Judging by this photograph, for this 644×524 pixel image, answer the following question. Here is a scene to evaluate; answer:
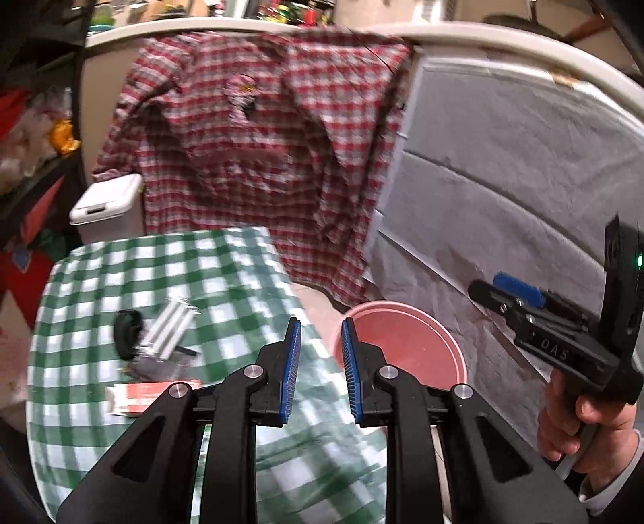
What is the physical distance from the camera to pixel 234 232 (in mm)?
476

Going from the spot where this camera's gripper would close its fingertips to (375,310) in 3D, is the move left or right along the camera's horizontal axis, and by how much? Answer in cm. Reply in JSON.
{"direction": "right", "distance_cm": 9.9}

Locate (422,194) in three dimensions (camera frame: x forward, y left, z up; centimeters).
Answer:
(44.7, -19.6, 13.4)

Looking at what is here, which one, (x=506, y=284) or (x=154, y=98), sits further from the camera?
(x=154, y=98)

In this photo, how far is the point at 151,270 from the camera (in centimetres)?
34.6

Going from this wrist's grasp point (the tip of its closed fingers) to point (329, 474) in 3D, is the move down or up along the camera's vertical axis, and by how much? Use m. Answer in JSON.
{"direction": "down", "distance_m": 0.180}

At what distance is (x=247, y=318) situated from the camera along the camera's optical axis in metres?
0.325

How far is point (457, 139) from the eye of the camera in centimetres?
35.1

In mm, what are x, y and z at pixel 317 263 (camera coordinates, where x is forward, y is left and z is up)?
(789, 17, -4)

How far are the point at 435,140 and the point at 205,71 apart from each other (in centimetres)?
60.4

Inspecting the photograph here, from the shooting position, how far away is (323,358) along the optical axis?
0.975 feet

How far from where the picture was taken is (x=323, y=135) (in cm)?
51.5

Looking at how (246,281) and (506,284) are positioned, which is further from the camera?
(246,281)

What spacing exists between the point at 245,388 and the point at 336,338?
0.314 m

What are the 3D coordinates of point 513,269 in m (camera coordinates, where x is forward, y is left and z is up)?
(0.301, -0.296, -0.011)

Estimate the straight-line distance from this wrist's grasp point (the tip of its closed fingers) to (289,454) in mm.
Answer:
177

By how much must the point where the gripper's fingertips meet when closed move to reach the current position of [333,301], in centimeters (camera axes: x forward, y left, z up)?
(67.9, -3.6, -9.3)

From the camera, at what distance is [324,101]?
466 millimetres

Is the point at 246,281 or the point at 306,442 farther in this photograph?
the point at 246,281

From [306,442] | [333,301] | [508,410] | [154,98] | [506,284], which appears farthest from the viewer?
[333,301]

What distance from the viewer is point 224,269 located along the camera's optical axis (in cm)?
39.1

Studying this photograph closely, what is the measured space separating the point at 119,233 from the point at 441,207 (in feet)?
2.409

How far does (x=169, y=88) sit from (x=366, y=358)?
0.771 meters

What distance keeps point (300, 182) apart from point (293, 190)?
1.32 inches

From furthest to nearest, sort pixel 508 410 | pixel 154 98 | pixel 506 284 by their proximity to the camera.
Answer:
pixel 154 98 → pixel 508 410 → pixel 506 284

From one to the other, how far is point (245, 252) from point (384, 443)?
1.223ft

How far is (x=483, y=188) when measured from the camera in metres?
0.330
